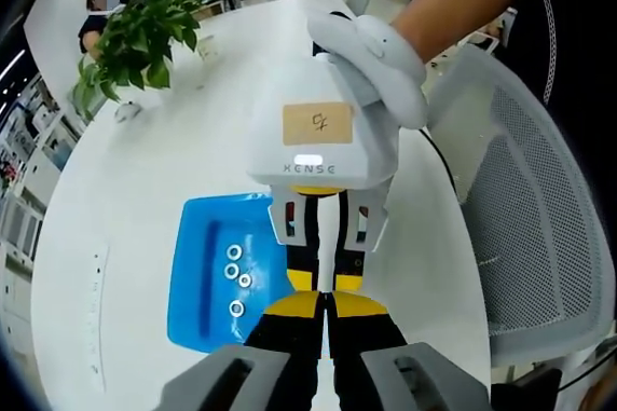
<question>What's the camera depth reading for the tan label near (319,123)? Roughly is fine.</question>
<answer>Close to 0.08 meters.</answer>
